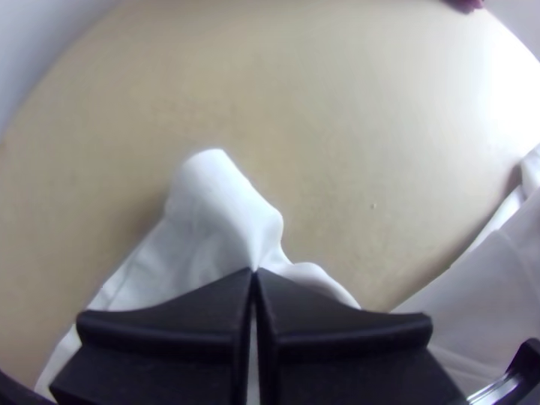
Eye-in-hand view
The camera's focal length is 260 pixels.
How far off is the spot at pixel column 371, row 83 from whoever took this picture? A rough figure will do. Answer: Roughly 16 cm.
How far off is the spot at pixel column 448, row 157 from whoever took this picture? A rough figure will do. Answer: Roughly 15 cm.
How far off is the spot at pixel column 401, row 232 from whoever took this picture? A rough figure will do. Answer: Roughly 14 cm.
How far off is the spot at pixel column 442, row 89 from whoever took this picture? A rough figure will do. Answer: Roughly 16 cm.
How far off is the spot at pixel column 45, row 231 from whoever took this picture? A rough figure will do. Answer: Roughly 14 cm.
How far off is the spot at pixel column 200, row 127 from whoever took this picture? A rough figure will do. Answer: Roughly 15 cm.
